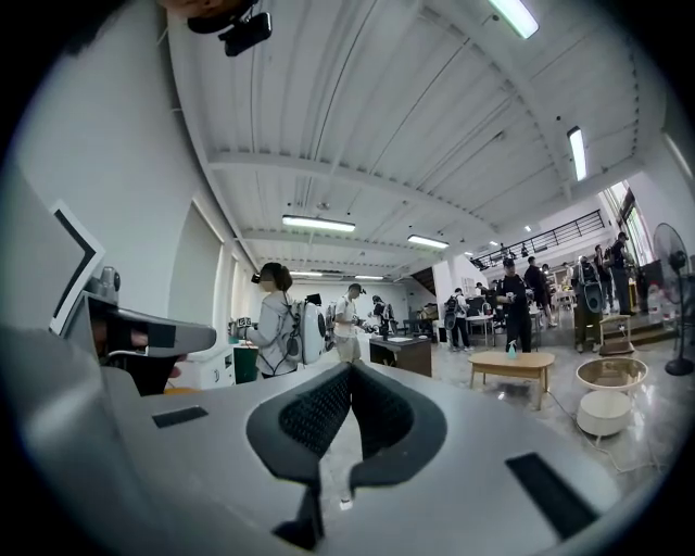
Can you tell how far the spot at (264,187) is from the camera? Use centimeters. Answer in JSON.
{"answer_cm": 207.2}
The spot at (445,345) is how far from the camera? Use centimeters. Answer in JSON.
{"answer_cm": 429.9}
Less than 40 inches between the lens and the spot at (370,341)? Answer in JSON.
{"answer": false}
